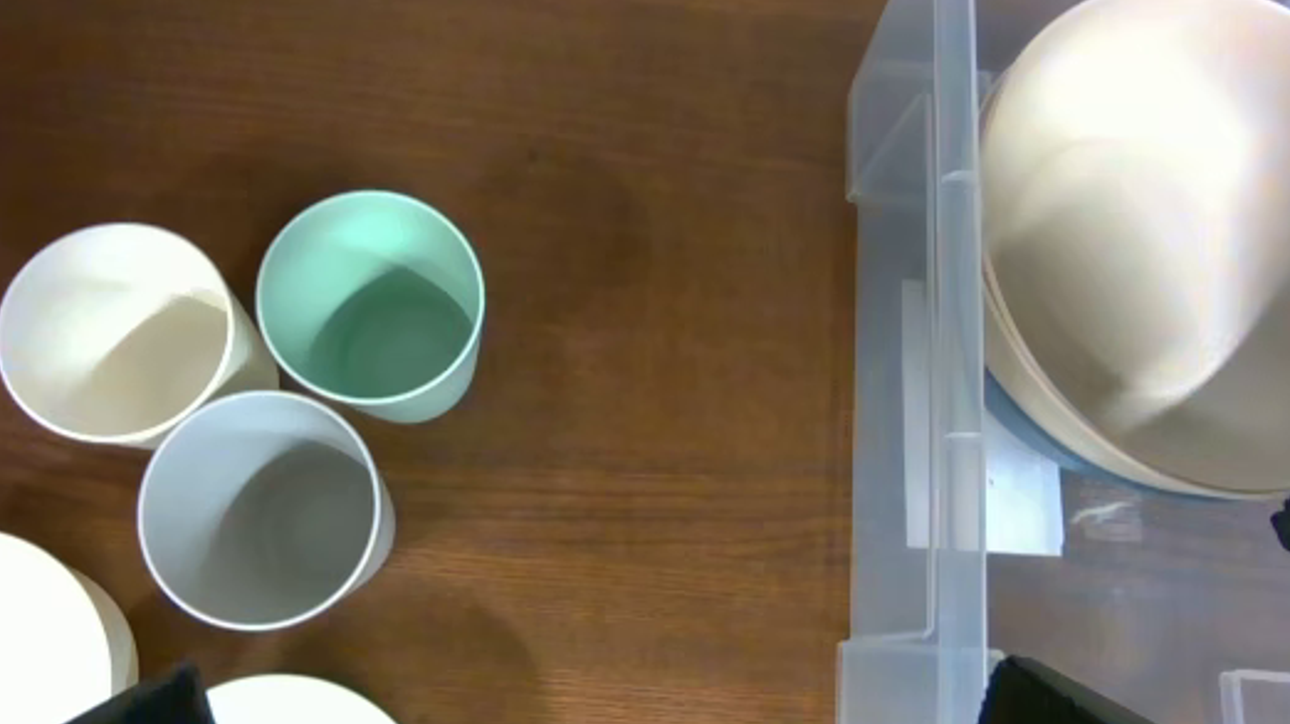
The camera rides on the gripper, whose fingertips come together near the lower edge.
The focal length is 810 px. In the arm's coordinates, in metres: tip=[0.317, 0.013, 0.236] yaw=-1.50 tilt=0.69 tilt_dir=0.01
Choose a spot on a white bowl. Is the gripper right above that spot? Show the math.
White bowl: at (1189, 134)
Where the gripper would land: (570, 641)
Offset right in the image ≈ 0.270 m
Offset up in the image ≈ 0.222 m
Image right, in the arm's axes = (cos(yaw), sin(yaw)) = (cos(-1.50), sin(-1.50)) = (0.071, -0.997)
Image up, in the arm's axes = (-sin(yaw), cos(yaw)) = (0.997, 0.071)
Move = offset right * image right + offset up * image up = 0.270 * (0.071, -0.997) + 0.222 * (0.997, 0.071) = (0.241, -0.253) m
Goal = tip + move = (0.317, 0.013) + (0.241, -0.253) = (0.558, -0.240) m
Distance to move = sqrt(0.241^2 + (-0.253)^2) = 0.349 m
Lined up (within 0.02 m)? 0.349 >= 0.02, so no
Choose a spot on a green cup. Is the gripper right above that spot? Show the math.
Green cup: at (371, 282)
Where the gripper would land: (570, 641)
Offset right in the image ≈ -0.088 m
Offset up in the image ≈ 0.146 m
Image right, in the arm's axes = (cos(yaw), sin(yaw)) = (cos(-1.50), sin(-1.50)) = (0.071, -0.997)
Image up, in the arm's axes = (-sin(yaw), cos(yaw)) = (0.997, 0.071)
Move = offset right * image right + offset up * image up = -0.088 * (0.071, -0.997) + 0.146 * (0.997, 0.071) = (0.139, 0.098) m
Goal = tip + move = (0.317, 0.013) + (0.139, 0.098) = (0.456, 0.111) m
Distance to move = sqrt(0.139^2 + 0.098^2) = 0.170 m
Lined up (within 0.02 m)? 0.170 >= 0.02, so no
